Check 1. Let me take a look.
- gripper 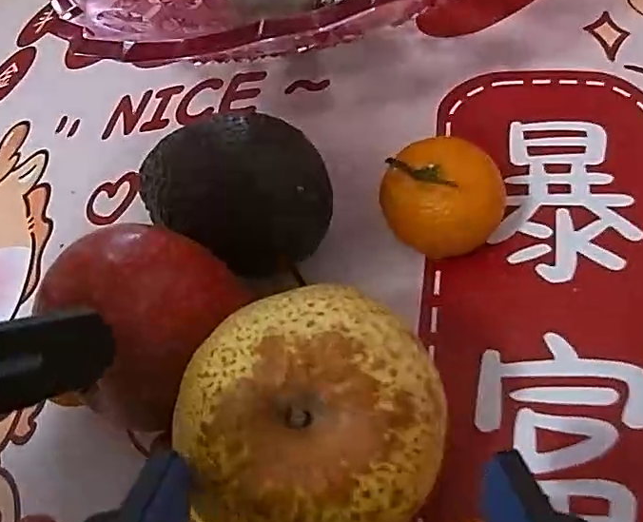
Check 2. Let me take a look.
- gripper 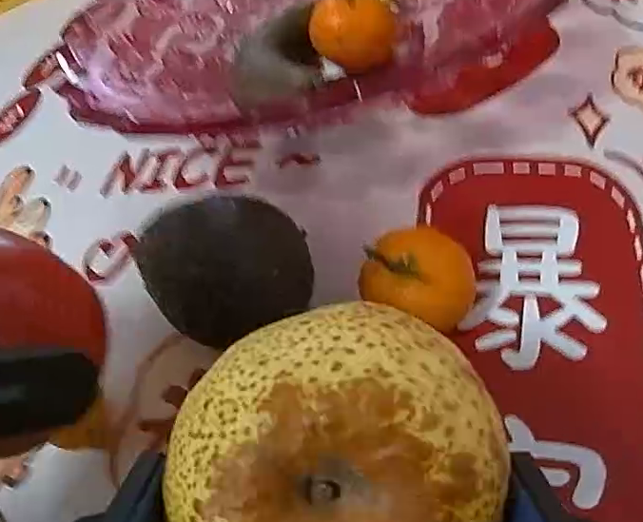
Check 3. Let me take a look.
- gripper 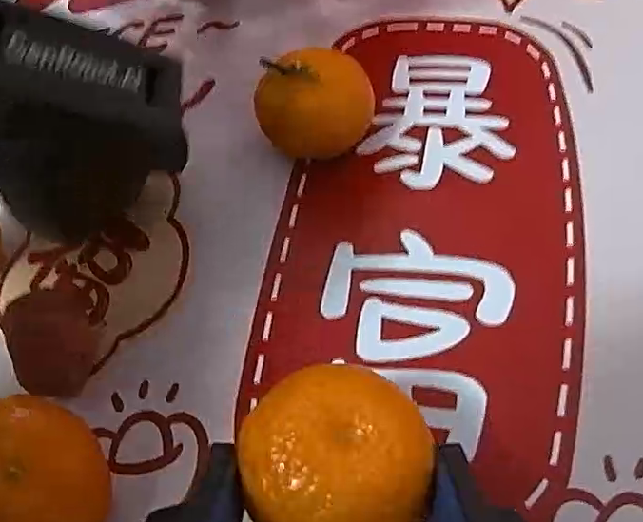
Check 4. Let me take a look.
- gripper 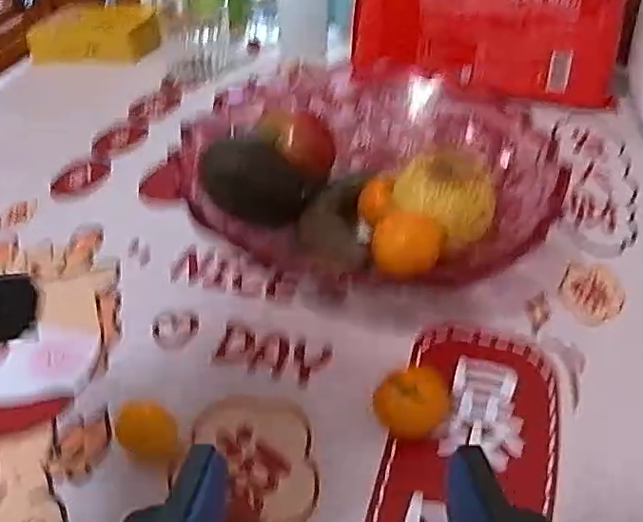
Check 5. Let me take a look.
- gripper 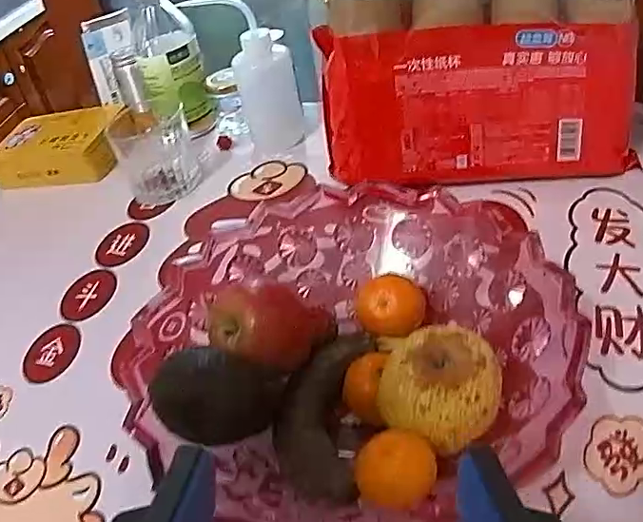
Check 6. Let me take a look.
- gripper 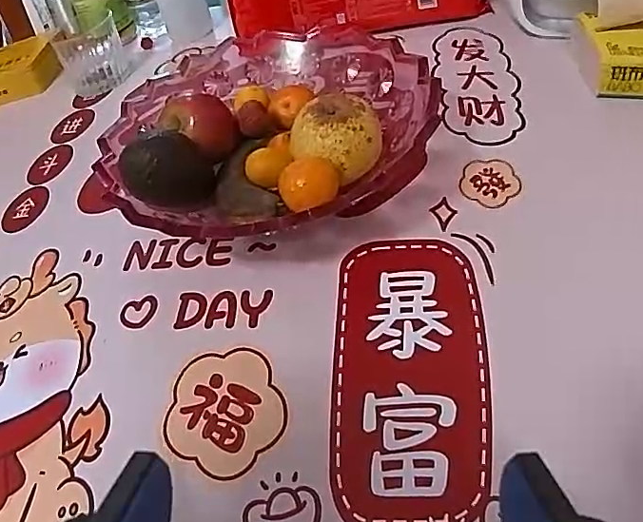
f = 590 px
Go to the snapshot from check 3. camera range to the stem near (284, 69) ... 17cm
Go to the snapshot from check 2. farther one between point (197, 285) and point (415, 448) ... point (197, 285)
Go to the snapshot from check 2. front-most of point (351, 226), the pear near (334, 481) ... the pear near (334, 481)
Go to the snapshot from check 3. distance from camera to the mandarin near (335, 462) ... 10cm
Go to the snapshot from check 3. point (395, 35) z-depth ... 23cm
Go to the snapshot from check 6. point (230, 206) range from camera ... 41cm
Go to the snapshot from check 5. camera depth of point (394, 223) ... 42cm
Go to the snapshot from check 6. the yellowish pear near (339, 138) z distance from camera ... 39cm
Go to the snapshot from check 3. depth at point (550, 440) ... 13cm
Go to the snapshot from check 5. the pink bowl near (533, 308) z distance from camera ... 34cm
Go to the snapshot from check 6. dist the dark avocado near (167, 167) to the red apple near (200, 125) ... 6cm
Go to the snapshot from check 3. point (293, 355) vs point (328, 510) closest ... point (328, 510)
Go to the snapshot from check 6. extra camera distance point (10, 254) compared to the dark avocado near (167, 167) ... 9cm
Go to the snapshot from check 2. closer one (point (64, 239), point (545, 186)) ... point (545, 186)
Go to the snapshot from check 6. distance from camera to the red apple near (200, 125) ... 44cm
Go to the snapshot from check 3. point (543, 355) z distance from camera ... 15cm
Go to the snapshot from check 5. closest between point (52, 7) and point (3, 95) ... point (52, 7)
